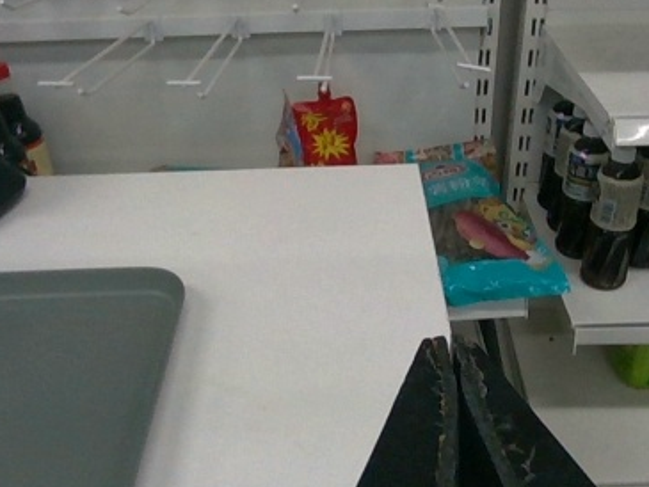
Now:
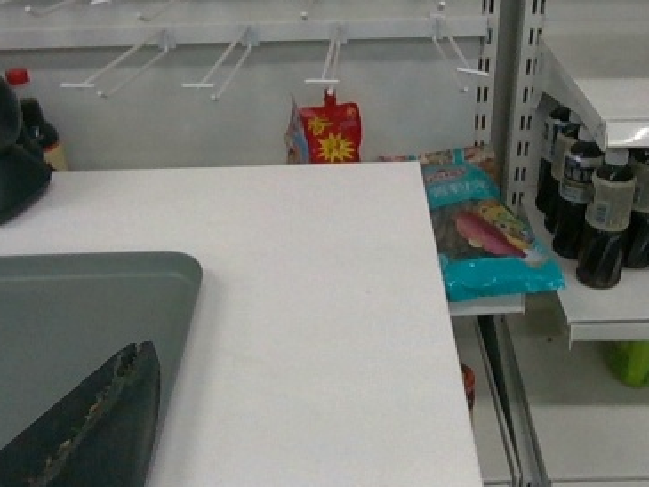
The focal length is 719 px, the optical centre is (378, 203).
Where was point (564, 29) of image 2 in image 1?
[568, 19]
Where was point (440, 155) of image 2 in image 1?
[438, 150]
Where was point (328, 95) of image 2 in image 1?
[321, 90]
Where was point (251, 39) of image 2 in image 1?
[242, 32]
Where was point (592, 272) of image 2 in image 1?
[597, 273]
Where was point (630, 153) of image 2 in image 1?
[637, 151]
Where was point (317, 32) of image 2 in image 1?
[310, 24]
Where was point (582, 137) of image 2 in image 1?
[587, 133]
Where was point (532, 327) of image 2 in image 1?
[534, 326]
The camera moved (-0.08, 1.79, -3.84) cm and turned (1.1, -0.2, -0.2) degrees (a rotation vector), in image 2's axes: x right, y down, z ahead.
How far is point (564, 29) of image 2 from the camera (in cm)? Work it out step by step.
In image 1: (568, 19)
Lens distortion: small
Corrected for the turn = (568, 19) rotated by (-1.1, 0.2, 0.2) degrees = (570, 34)
Parallax in x = 570 − 564 = 6 px, too small to triangulate
Estimated depth ≈ 107.7 cm
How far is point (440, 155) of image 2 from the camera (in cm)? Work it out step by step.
In image 1: (438, 150)
Lens distortion: small
Corrected for the turn = (438, 150) rotated by (-1.1, 0.2, 0.2) degrees = (441, 164)
Parallax in y = 164 − 155 = 9 px, too small to triangulate
Estimated depth ≈ 115.4 cm
